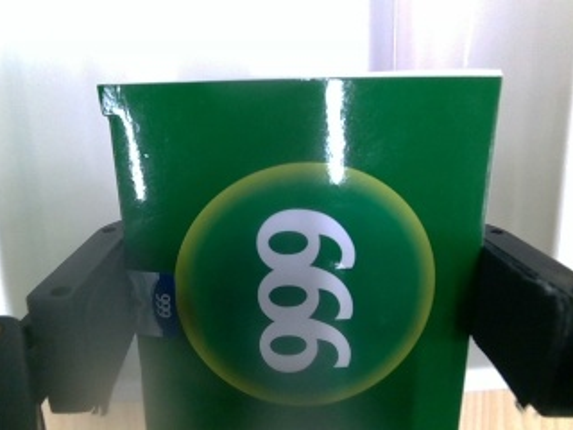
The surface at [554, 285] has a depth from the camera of 7 cm.
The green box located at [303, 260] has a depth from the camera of 8 cm.
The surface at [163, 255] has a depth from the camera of 8 cm.
